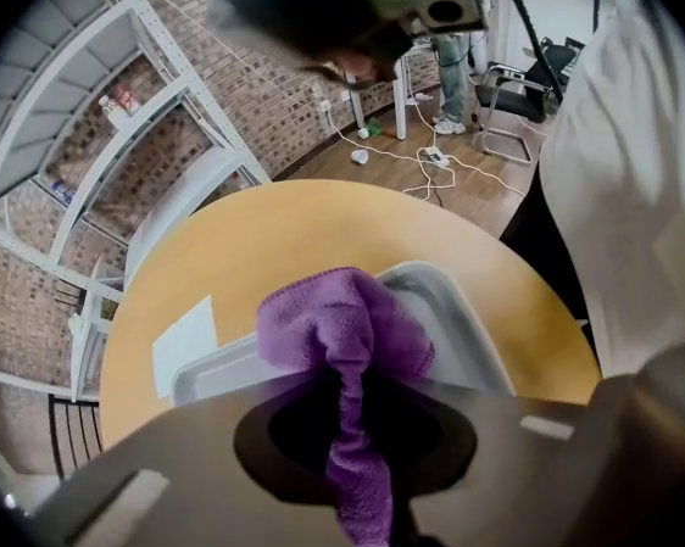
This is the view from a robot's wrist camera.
Is the surface at (471, 200) set back farther from the camera than the purple cloth at (345, 324)? Yes or no?
Answer: Yes.
Work out how far the surface at (254, 307) is from the camera's viewpoint. (Unit: inches) A rough figure will do. Tell me briefly.
Answer: Roughly 6 inches from the viewpoint.
Give the depth of the surface at (198, 252) relative to the camera. (Unit: inches) A rough figure will do. Tell me briefly.
Answer: Depth: 9 inches.
The surface at (360, 162) and the surface at (450, 177): which is further from the camera? Answer in a sentence.
Answer: The surface at (360, 162), it's more distant.
Is the surface at (410, 363) less than 2 inches out from the lens? Yes or no?
Answer: No.
